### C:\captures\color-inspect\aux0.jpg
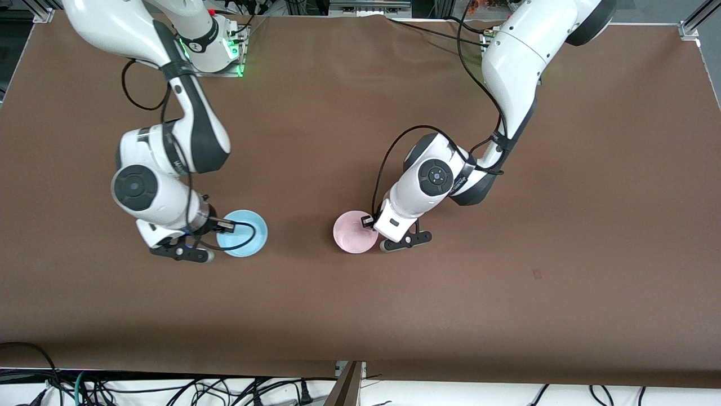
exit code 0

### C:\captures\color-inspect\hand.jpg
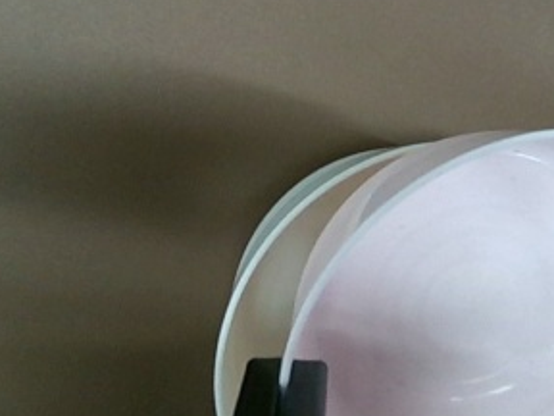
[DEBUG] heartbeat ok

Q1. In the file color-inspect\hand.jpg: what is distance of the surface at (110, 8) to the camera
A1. The distance from the camera to the surface at (110, 8) is 20.8 cm.

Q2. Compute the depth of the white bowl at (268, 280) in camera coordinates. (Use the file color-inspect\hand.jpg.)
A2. Along the camera's viewing axis, the white bowl at (268, 280) is 22.5 cm out.

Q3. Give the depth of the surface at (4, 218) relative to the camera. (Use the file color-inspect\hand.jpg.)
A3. The surface at (4, 218) has a depth from the camera of 22.1 cm.

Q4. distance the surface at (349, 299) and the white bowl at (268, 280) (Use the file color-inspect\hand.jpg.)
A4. The surface at (349, 299) and the white bowl at (268, 280) sit about 3.1 cm from each other.

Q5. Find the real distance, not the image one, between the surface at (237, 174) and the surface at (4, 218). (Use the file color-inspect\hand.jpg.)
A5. A straight line from the surface at (237, 174) to the surface at (4, 218) would be 6.8 cm long.

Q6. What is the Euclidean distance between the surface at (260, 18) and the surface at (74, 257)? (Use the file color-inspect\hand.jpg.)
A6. The segment joining the surface at (260, 18) and the surface at (74, 257) has a length of 9.0 cm.

